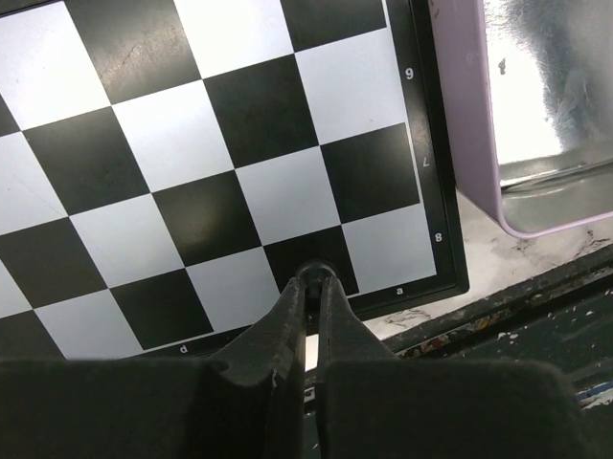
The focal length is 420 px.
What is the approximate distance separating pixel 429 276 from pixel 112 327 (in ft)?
0.432

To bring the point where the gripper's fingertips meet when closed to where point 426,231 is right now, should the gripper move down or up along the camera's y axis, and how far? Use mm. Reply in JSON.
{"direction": "up", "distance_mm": 20}

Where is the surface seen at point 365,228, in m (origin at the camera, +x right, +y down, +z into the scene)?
(0.023, -0.001, 0.160)

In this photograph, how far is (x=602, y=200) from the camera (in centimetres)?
13.6

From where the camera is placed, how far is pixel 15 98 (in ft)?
0.461

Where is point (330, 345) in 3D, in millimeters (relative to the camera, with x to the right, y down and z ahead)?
(5, 24, 84)

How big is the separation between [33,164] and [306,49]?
0.102 m

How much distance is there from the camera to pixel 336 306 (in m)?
0.111

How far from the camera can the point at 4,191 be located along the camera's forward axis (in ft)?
0.498

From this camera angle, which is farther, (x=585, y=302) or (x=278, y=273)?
(x=585, y=302)

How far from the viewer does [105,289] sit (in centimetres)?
16.7

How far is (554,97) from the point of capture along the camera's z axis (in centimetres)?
15.5

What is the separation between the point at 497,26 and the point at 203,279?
146 millimetres

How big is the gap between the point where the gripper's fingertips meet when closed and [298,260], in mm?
19

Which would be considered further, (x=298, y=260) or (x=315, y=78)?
(x=298, y=260)

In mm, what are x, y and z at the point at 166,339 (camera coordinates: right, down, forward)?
(-58, 46, 177)

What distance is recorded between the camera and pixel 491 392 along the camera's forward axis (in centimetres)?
3.1

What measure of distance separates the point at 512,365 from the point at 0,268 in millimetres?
185

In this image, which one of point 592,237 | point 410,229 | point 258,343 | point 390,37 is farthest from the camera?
point 592,237

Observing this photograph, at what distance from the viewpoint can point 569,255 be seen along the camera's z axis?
184 millimetres

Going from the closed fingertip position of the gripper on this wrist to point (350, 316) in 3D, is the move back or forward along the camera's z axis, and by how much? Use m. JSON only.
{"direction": "back", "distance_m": 0.046}

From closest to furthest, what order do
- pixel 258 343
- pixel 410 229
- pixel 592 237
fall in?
1. pixel 258 343
2. pixel 410 229
3. pixel 592 237

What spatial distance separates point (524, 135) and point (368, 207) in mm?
71

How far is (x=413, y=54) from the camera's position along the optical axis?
13.7cm

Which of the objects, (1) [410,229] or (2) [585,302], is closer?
(1) [410,229]

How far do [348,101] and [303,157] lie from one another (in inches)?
0.98

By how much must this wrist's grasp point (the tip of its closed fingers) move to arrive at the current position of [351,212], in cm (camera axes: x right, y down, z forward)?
(1.3, -2.7, 0.9)
